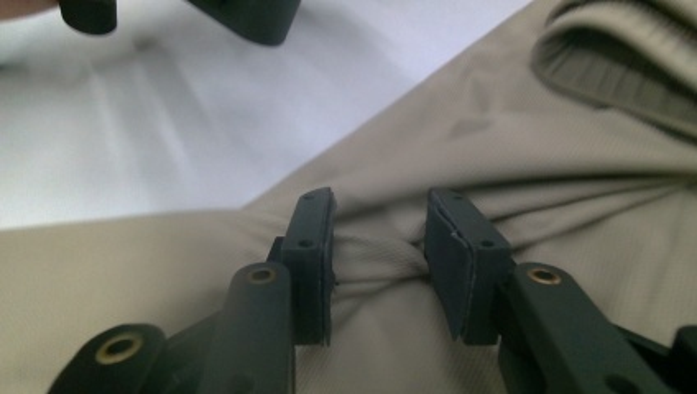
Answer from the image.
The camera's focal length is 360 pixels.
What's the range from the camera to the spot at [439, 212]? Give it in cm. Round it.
9 centimeters.
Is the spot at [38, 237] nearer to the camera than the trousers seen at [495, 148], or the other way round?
The trousers seen at [495, 148].
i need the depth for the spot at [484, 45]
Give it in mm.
157 millimeters.
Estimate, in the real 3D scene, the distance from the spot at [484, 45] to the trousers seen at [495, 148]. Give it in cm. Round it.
8 centimeters.
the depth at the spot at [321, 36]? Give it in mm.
180 millimeters.
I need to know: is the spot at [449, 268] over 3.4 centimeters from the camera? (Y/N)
Y.
